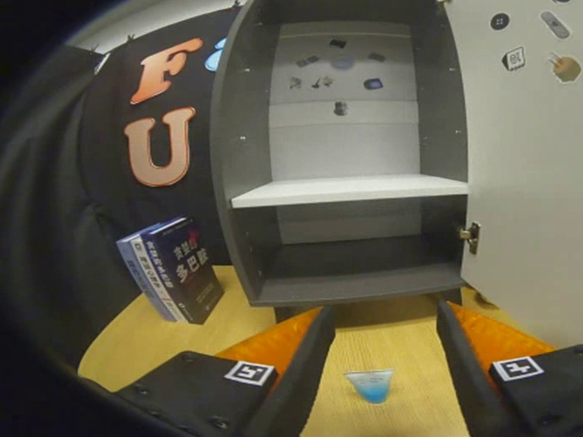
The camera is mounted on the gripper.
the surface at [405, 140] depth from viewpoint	0.656 meters
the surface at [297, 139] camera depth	0.683 meters
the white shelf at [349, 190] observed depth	0.443 meters
